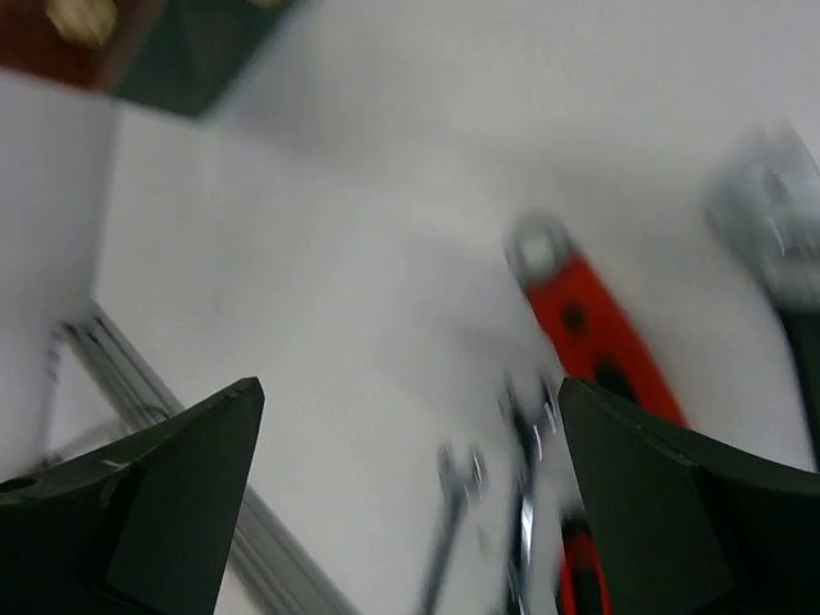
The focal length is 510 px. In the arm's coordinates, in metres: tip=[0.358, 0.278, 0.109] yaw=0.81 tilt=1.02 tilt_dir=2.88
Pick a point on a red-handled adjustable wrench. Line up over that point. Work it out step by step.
Red-handled adjustable wrench: at (596, 333)
Going straight down, the gripper lands at: (554, 360)
Gap right in the picture ≈ 0.021 m
Gap up in the picture ≈ 0.013 m
Picture right, in the arm's axes = (cos(yaw), sin(yaw)) = (cos(0.81), sin(0.81)) = (0.689, 0.724)
Picture up, in the arm's axes = (-sin(yaw), cos(yaw)) = (-0.724, 0.689)
Move = gap right · picture right + gap up · picture up = 0.021 · (0.689, 0.724) + 0.013 · (-0.724, 0.689) = (0.005, 0.024) m
Target = tip + move = (0.358, 0.278) + (0.005, 0.024) = (0.363, 0.302) m
Distance to move = √(0.005² + 0.024²) = 0.025 m
Already lined up (within 0.02 m)? 0.025 ≥ 0.02, so no
